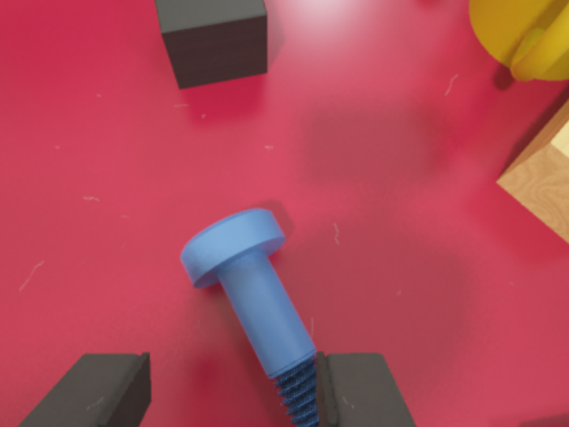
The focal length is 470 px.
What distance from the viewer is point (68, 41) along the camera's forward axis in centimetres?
21.8

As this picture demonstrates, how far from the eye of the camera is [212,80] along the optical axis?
21.2cm

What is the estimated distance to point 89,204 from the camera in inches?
7.75

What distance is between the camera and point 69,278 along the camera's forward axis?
0.617 feet

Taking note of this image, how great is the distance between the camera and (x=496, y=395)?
0.598 feet

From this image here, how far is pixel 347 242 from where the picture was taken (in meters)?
0.197

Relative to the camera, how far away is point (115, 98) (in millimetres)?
211

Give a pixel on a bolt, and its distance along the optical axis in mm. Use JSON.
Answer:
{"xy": [264, 315], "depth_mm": 159}

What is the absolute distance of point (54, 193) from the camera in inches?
7.78

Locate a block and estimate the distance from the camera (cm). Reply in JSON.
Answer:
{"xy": [209, 9], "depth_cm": 17.8}

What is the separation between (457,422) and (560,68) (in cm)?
16.4

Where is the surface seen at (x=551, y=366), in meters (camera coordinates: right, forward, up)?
(0.107, 0.186, -0.061)

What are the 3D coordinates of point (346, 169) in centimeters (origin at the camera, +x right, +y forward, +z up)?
(2.8, 20.6, 2.0)
